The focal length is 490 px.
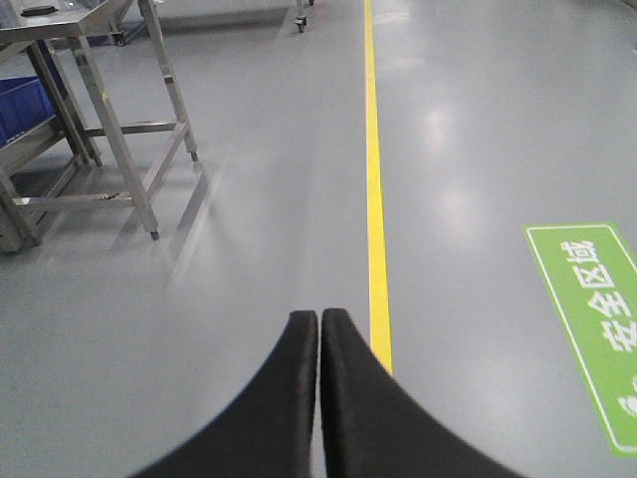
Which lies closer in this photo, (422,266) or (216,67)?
(422,266)

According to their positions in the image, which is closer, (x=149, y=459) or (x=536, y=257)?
(x=149, y=459)

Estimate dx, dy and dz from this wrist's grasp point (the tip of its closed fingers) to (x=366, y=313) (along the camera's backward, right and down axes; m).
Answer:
(-1.309, 0.139, 0.230)

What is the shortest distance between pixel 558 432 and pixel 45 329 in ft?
4.726

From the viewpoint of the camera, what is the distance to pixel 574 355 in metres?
1.261

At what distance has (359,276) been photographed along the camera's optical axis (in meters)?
1.553

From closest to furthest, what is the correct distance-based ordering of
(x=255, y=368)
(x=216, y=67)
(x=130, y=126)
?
(x=255, y=368) < (x=130, y=126) < (x=216, y=67)

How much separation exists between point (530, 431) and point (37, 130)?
6.830 ft

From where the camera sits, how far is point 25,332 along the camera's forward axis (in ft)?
4.984

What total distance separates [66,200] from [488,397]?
4.936ft

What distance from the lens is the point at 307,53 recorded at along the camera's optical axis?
10.716 ft

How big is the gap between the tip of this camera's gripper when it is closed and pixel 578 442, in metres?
1.206

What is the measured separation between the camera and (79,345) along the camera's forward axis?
1454 millimetres

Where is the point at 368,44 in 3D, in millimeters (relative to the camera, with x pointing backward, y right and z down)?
(-3268, 329, -1190)

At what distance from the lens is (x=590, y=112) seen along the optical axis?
2.260 m

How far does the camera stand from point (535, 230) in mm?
1652

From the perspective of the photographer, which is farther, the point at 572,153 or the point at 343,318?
the point at 572,153

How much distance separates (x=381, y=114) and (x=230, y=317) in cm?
139.8

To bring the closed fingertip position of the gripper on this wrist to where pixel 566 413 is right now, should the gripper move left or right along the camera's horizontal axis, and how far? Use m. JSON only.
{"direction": "right", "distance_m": 0.569}

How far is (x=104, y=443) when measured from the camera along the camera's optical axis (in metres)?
1.196

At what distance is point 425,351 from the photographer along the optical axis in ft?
4.291

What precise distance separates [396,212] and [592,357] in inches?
30.50

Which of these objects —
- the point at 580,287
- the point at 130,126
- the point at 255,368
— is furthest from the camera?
the point at 130,126

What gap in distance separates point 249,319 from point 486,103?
1.659m

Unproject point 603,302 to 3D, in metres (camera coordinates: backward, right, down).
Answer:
(-1.389, 0.795, 0.219)

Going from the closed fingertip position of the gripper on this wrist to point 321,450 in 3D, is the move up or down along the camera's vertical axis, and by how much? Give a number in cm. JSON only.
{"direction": "down", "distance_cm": 47.7}

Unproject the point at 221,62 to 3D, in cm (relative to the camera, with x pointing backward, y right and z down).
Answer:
(-330.3, -65.2, -108.3)
